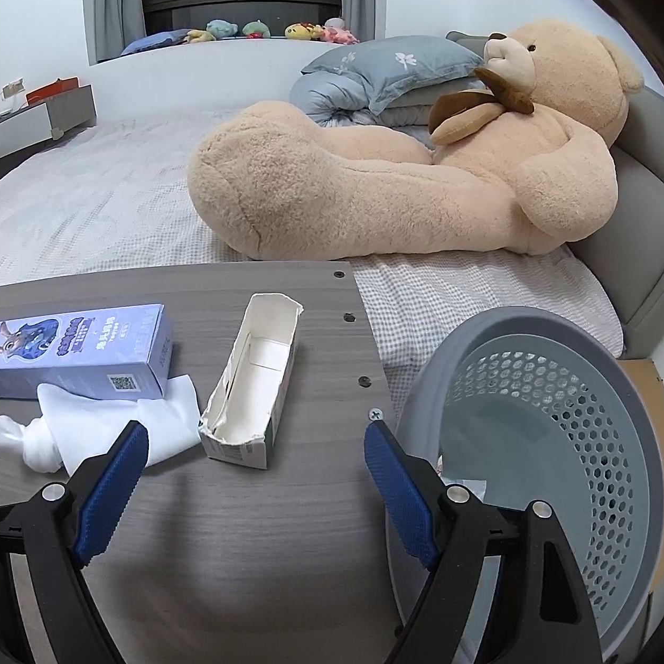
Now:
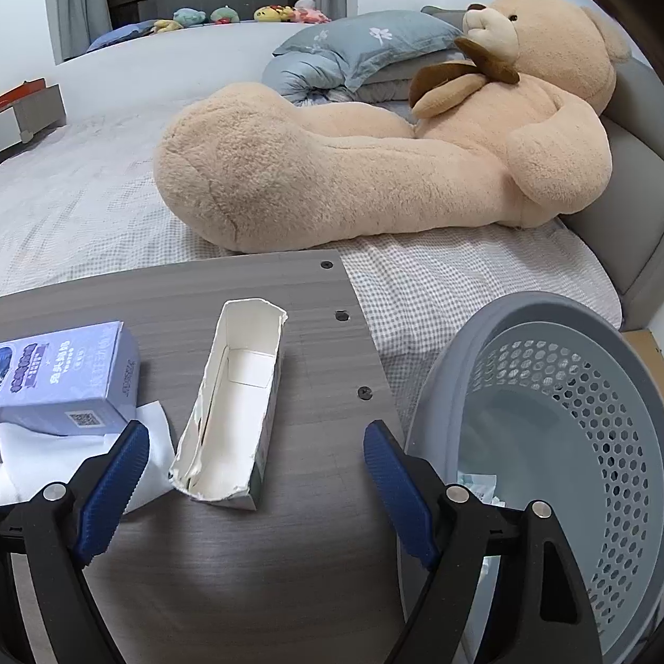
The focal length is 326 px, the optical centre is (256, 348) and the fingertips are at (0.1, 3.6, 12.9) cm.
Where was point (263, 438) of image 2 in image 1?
[277, 406]
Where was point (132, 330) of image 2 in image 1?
[168, 315]
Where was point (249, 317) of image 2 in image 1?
[270, 310]
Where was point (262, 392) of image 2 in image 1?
[277, 374]
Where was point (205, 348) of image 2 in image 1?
[229, 335]
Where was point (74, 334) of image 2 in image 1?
[120, 312]
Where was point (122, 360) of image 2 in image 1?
[161, 336]
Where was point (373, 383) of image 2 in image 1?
[372, 376]
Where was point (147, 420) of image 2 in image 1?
[176, 390]
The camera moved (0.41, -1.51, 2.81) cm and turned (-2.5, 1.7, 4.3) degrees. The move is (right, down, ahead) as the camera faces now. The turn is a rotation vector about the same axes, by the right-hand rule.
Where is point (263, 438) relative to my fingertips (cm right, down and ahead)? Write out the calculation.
Same point in image 1: (277, 406)
Lens distortion: small
Corrected for the turn = (277, 406) rotated by (2.5, -1.7, -4.3) degrees = (271, 390)
Parallax in y = 390 − 438 = -48 px
Pixels from centre = 390 − 348 = 42 px
Depth = (focal length × move down − pixels from centre × move ahead) ÷ parallax = (326 × (-1.51) − 42 × 2.81) ÷ (-48) = (-492.26 − 118.02) ÷ (-48) = -610.28 ÷ (-48) = 12.7 cm
Right of the camera = (x − centre x) × depth ÷ focal length = (263 − 256) × 12.7 ÷ 326 = 0.3 cm
Down from the camera = (y − centre y) × depth ÷ focal length = (438 − 348) × 12.7 ÷ 326 = 3.5 cm
From the fingertips = (right, down, depth) − fingertips = (0.3, 3.5, 12.7) − (0.1, 3.6, 12.9) = (0.2, -0.1, -0.2) cm
If I closed now, would that point be between the fingertips? yes
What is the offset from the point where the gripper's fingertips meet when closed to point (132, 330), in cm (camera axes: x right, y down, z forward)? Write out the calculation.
Same point in image 1: (168, 315)
Lens distortion: too large to triangulate
Depth ≈ 18.1 cm
Right of the camera ≈ -7.2 cm
Down from the camera ≈ -1.0 cm
From the fingertips = (right, down, depth) − fingertips = (-7.2, -1.0, 18.1) − (0.1, 3.6, 12.9) = (-7.3, -4.6, 5.2) cm
If I closed now, would that point be between the fingertips? no
